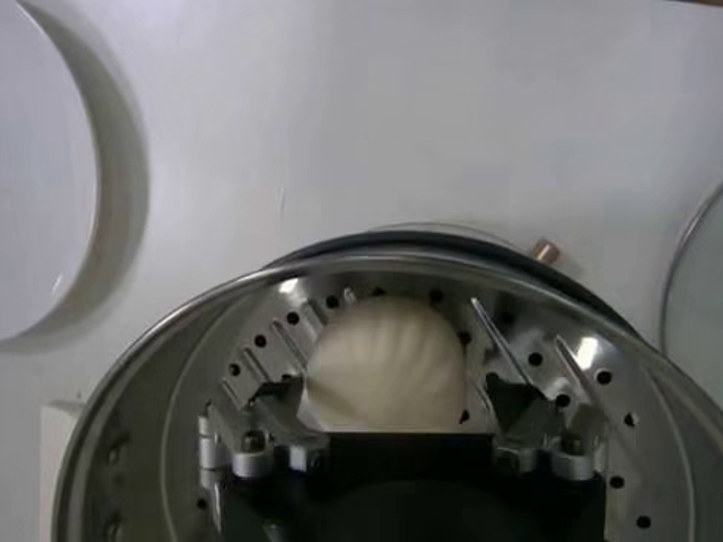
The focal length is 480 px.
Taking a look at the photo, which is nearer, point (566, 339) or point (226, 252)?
point (566, 339)

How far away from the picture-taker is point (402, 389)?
0.23 m

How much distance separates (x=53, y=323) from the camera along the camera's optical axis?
45.3 cm

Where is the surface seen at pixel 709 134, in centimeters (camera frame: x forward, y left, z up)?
(32.9, -24.3, 9.5)

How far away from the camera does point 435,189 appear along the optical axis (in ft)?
1.21

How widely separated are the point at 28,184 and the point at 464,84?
38.0cm

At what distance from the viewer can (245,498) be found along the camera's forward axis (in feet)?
0.45

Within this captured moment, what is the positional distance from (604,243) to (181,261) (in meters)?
0.34

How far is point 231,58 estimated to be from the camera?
0.38m

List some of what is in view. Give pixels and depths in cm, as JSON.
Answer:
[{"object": "pleated baozi", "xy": [383, 361], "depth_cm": 22.7}]

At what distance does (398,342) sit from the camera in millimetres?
229

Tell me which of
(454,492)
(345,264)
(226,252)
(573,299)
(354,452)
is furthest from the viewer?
(226,252)

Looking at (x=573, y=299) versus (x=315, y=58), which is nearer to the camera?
(x=573, y=299)

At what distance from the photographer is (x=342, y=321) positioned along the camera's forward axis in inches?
9.36

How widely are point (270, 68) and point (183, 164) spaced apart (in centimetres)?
10.6

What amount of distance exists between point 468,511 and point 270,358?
0.535 ft

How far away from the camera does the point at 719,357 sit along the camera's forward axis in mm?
349

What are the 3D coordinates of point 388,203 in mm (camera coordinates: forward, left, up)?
(377, -21, 52)
